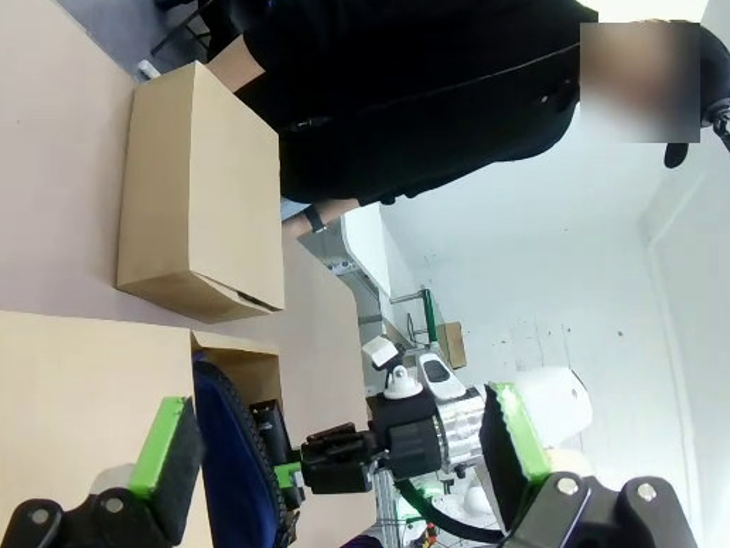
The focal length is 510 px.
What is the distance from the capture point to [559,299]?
12.156ft

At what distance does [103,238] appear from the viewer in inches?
17.22

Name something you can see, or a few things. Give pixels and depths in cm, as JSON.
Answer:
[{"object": "pouch", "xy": [236, 470], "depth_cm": 42.9}]

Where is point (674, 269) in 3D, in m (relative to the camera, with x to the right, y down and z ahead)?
(2.288, -0.021, 3.321)

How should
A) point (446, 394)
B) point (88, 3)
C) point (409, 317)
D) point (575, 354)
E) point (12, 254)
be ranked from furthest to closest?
point (575, 354) → point (409, 317) → point (88, 3) → point (446, 394) → point (12, 254)

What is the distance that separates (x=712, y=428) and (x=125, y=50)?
12.585 ft

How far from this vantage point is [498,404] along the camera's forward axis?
0.424ft

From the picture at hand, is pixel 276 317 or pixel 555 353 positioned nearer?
pixel 276 317

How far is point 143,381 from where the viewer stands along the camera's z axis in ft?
1.153

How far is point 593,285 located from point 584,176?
853mm

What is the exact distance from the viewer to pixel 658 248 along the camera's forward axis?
354.7cm

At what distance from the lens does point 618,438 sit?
3123 mm

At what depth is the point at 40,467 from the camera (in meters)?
0.254

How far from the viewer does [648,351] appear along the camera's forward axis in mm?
3317

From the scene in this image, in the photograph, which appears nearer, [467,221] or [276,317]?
[276,317]

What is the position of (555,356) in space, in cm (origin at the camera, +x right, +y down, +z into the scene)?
(138.3, 59.5, 352.2)

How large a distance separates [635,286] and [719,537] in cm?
196.8

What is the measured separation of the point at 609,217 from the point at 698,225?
33.37 inches
